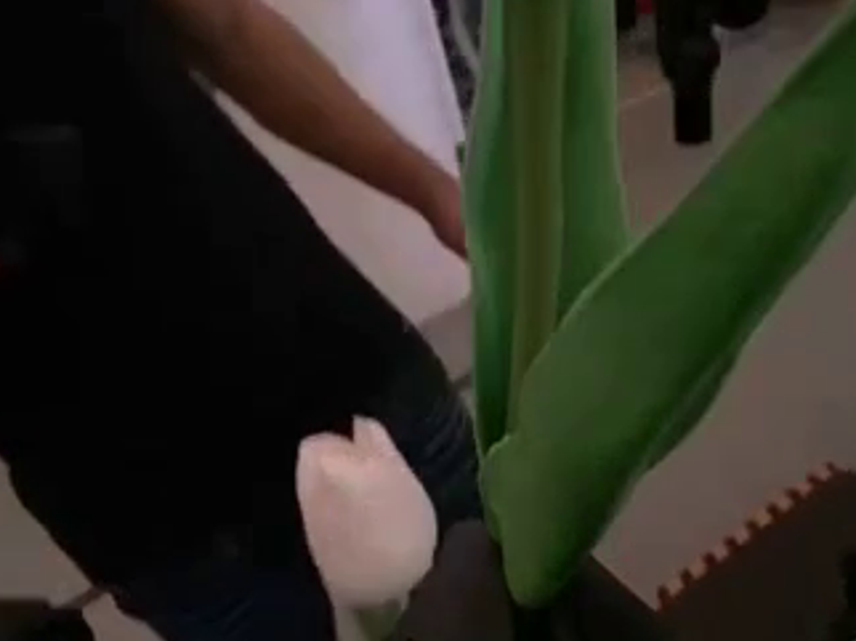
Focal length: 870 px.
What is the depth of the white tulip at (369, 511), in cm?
21.6
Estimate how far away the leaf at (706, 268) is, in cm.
7.7
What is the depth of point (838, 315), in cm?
236.1
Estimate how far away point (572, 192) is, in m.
0.091
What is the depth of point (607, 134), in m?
0.091
